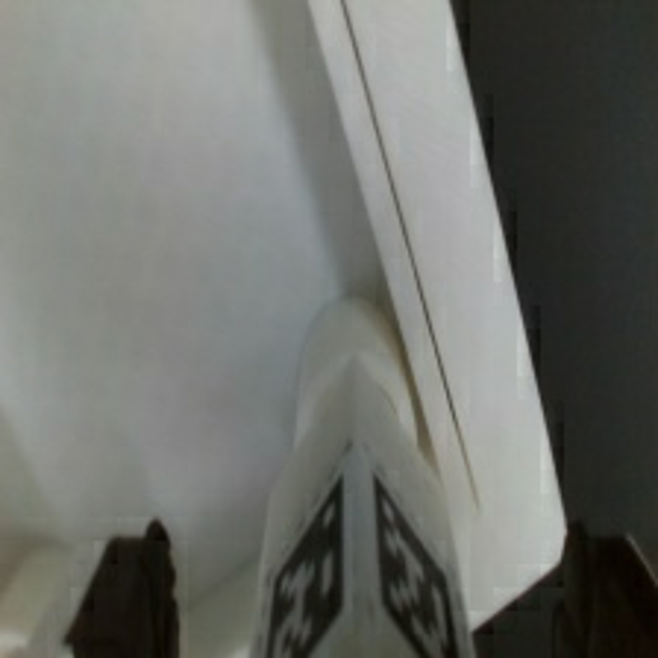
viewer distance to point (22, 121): 13.4 cm
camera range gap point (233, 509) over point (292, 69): 2.8 cm
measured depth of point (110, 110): 13.4 cm
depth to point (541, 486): 12.8 cm
